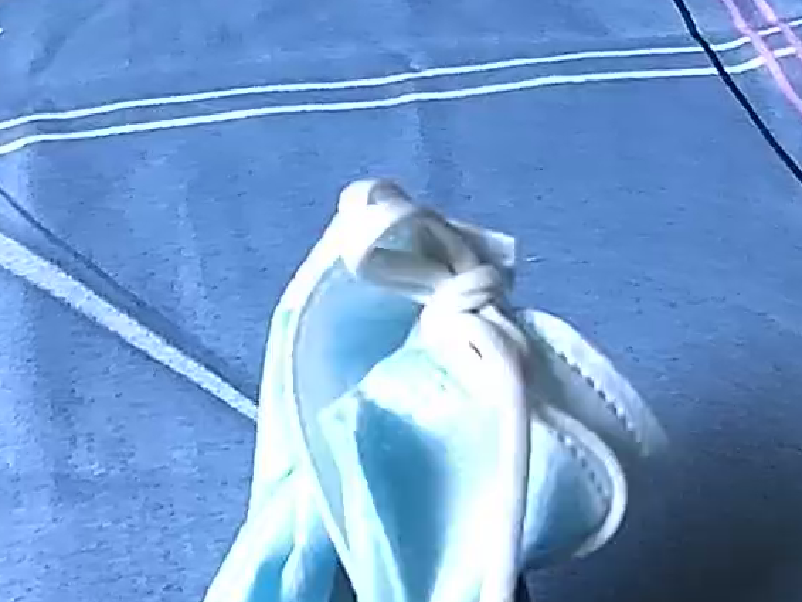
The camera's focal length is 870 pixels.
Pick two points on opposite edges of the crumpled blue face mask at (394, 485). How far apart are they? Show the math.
True size ~ 4.4 cm
Endpoints: (256, 424), (563, 561)
Size in pixels = sqrt((563 - 256)**2 + (561 - 424)**2) = 336 px
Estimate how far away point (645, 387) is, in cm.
20.7
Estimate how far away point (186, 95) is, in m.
0.275
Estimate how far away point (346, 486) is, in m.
0.099
